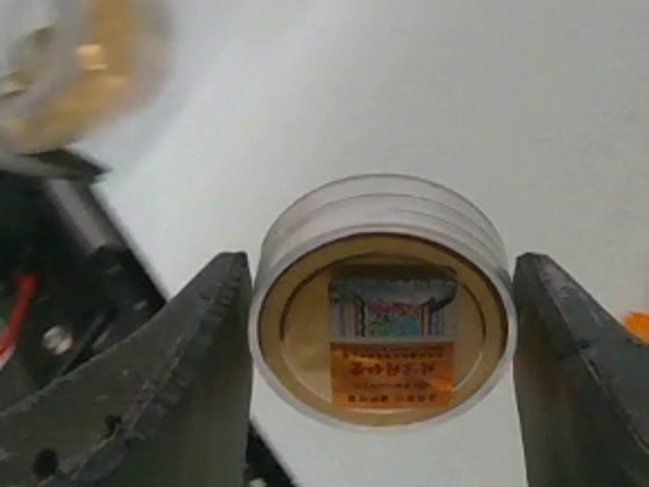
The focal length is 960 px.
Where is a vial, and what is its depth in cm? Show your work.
Position in the image: (380, 333)
Opposite edges: (381, 175), (381, 427)
Size in pixels = 427 - 175 = 252 px
Physical size: about 3.7 cm
Depth = focal length * physical size / size in pixels = 960 * 3.7 / 252 = 14.1 cm
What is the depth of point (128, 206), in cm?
53.8
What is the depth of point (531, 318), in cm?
11.6
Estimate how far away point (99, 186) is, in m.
0.56
